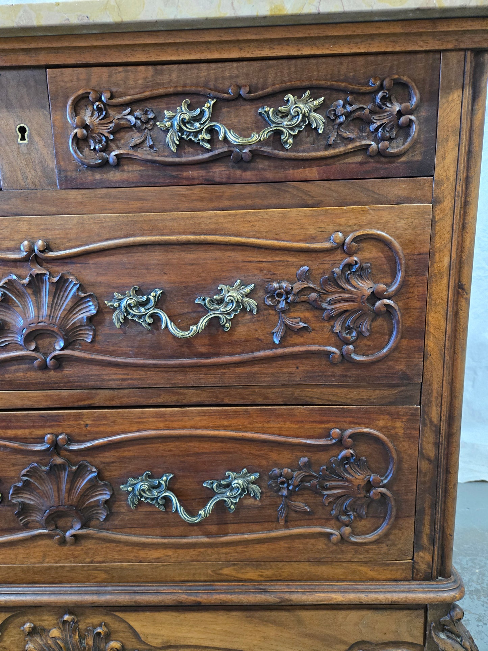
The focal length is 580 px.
Camera distance of the carved shell motif near (60, 495)? Don't use digits.
sixty-seven centimetres

Tell me the distance between the carved scroll ornament near (240, 148) and the brass pull handle near (212, 306). Don't use digits.
seventeen centimetres

Tell me the distance from the camera to the carved scroll ornament near (240, 148). Don't use digits.
sixty-one centimetres

Tell me how far into the scene the top drawer near (246, 121) sits, measured from the camera. Don't use digits.
sixty centimetres

